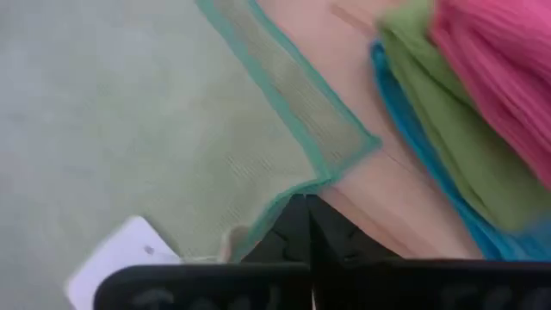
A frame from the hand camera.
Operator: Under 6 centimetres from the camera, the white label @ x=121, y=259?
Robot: nope
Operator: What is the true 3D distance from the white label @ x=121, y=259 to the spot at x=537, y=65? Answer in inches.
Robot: roughly 7.2 inches
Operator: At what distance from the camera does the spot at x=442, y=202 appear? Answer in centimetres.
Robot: roughly 13.4 centimetres
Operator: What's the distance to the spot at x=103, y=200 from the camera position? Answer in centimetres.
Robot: roughly 14.7 centimetres
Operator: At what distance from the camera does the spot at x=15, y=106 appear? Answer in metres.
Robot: roughly 0.162 metres
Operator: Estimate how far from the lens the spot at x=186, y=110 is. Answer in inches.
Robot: roughly 6.0 inches
